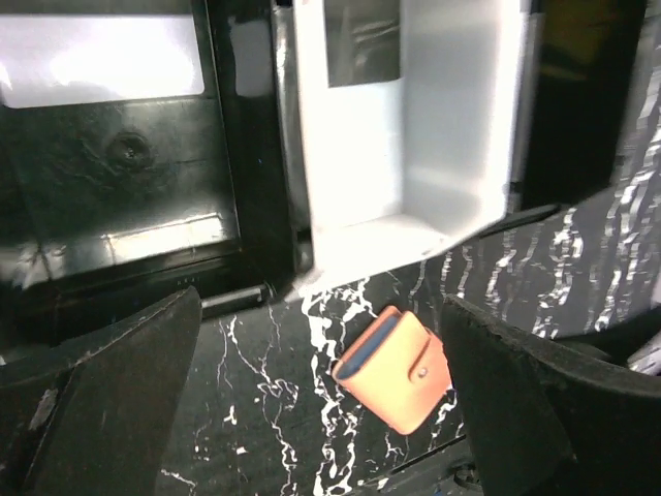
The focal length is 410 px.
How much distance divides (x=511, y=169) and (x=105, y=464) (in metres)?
0.22

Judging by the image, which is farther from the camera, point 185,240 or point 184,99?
point 185,240

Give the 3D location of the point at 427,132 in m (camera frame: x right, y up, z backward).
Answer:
(0.066, 0.075, -0.255)

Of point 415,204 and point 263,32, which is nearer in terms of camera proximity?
point 263,32

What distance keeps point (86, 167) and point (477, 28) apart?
208mm

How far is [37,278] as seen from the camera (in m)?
0.20

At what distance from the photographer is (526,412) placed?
8.6 cm

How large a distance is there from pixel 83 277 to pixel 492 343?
0.651ft

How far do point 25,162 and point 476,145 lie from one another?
225mm

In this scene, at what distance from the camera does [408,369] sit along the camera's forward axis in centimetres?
32.3

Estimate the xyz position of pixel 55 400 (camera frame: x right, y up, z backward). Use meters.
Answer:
(-0.047, -0.026, -0.071)

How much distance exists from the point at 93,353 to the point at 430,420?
1.236ft

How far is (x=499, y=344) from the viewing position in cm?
9.9

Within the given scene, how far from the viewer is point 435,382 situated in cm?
34.7

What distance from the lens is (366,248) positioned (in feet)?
0.83

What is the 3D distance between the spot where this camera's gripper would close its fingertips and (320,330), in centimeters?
15.1

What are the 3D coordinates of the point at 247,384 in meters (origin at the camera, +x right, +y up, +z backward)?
(-0.052, -0.092, -0.279)

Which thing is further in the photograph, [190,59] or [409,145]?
[409,145]

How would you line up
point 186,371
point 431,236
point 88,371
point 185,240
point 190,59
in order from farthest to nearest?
point 431,236
point 185,240
point 190,59
point 186,371
point 88,371

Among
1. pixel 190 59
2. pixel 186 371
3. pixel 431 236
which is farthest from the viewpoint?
pixel 431 236

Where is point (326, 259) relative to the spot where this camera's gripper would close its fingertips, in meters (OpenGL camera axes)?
(0.004, 0.015, -0.034)

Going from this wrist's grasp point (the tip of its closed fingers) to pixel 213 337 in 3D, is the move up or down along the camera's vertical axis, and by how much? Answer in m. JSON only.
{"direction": "down", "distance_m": 0.036}

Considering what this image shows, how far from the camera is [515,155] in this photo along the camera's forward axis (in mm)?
217

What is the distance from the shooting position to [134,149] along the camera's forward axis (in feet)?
0.66

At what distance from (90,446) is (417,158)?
0.24m

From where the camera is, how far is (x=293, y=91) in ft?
0.50

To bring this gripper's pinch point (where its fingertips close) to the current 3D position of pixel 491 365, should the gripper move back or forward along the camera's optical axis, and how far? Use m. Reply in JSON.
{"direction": "back", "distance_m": 0.046}
